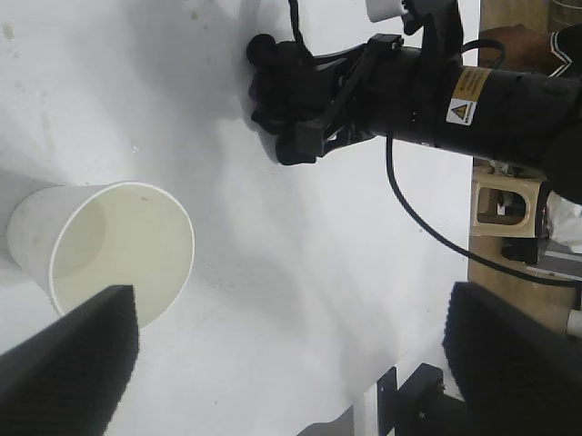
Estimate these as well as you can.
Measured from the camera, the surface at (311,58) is 334 millimeters away.
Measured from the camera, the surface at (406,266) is 601 millimeters away.
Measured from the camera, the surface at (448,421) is 587 millimeters away.
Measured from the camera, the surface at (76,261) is 267 millimeters away.
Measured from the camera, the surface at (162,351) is 323 millimeters away.
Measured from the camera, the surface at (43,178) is 249 millimeters away.
